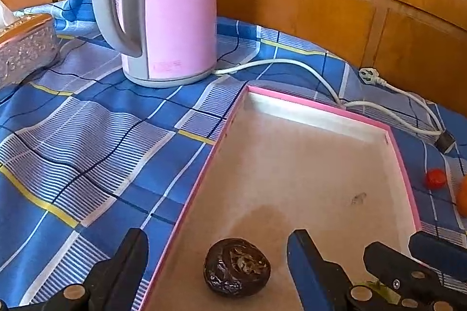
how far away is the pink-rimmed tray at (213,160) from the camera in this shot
25.1 centimetres.

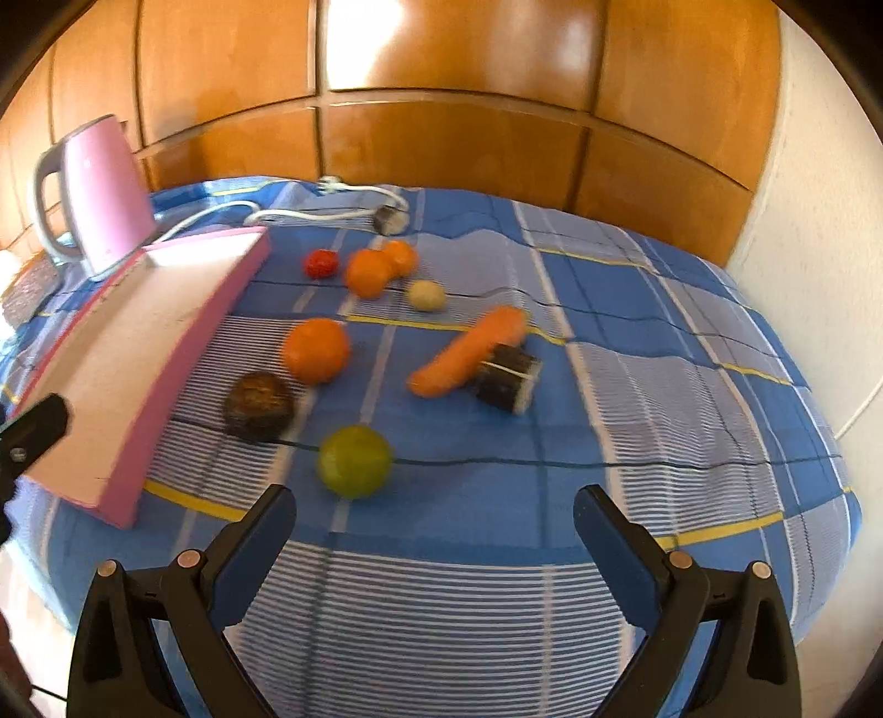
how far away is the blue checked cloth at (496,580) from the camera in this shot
12.7 centimetres.

